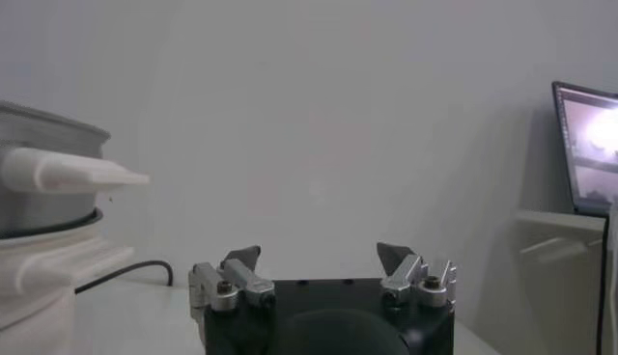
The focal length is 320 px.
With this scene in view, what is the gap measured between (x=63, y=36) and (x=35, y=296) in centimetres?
50.3

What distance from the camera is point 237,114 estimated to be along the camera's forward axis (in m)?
0.579

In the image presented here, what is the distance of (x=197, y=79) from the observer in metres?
0.566

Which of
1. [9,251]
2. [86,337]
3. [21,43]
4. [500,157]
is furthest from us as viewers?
[500,157]

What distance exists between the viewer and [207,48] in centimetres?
56.7

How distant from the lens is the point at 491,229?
26.51 inches

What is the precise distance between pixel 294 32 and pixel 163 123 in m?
0.289

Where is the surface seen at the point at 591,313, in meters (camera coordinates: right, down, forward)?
(0.511, 0.241, 0.583)

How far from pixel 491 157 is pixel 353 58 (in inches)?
14.00

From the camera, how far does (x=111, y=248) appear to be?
0.244 m

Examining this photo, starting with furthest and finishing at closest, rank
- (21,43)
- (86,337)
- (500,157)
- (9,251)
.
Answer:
(500,157)
(21,43)
(86,337)
(9,251)

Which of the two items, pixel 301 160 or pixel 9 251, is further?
pixel 301 160

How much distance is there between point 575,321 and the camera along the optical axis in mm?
636

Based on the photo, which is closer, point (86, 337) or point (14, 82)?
point (86, 337)

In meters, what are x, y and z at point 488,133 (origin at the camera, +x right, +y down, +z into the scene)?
(0.370, -0.100, 0.671)

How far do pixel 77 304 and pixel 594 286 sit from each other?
31.68 inches

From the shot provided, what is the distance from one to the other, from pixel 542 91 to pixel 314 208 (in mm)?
567

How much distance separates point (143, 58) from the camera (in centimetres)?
54.9

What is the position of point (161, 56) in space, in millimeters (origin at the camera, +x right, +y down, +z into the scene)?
(-262, -217, 553)

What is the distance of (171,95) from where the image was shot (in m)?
0.559

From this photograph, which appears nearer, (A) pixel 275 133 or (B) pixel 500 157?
(A) pixel 275 133

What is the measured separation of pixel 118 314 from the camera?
16.79 inches

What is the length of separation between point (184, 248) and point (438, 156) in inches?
20.49
